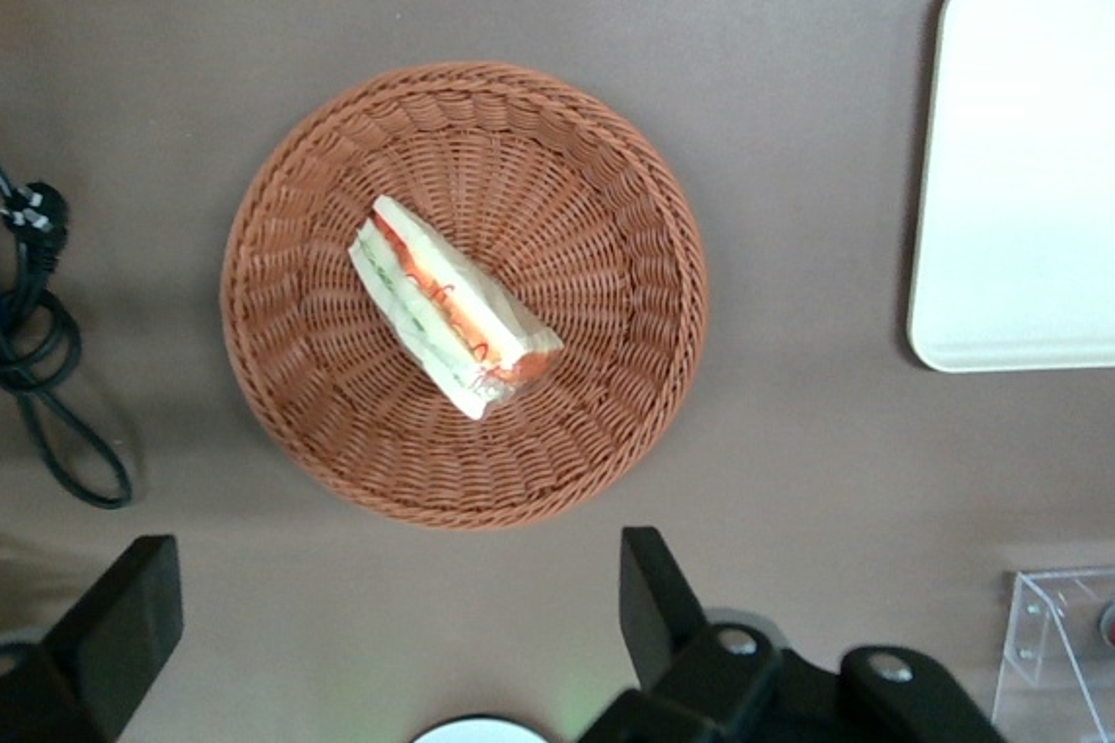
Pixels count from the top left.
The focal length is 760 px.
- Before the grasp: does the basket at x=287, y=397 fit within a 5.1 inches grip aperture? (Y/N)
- N
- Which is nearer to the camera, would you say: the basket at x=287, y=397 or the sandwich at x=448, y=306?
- Between the sandwich at x=448, y=306 and the basket at x=287, y=397, the nearer to the camera turns out to be the sandwich.
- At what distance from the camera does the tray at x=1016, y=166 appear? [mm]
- The tray at x=1016, y=166 lies at roughly 489 millimeters from the camera.
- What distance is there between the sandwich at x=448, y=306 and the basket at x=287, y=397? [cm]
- Between the sandwich at x=448, y=306 and the basket at x=287, y=397, the distance is 14.1 centimeters.
